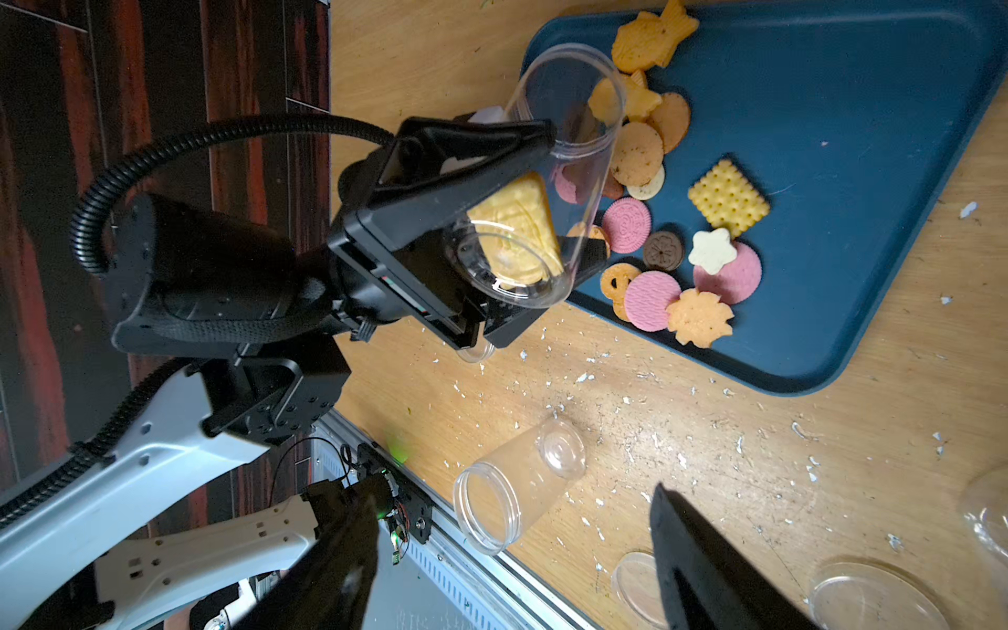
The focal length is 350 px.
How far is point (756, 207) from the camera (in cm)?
23.4
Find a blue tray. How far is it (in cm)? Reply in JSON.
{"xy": [877, 77], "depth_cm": 20.0}
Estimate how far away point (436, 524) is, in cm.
51.5
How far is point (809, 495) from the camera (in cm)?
23.9
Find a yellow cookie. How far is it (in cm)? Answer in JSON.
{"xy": [722, 195], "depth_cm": 24.6}
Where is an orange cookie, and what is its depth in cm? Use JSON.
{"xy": [638, 151], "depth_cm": 27.5}
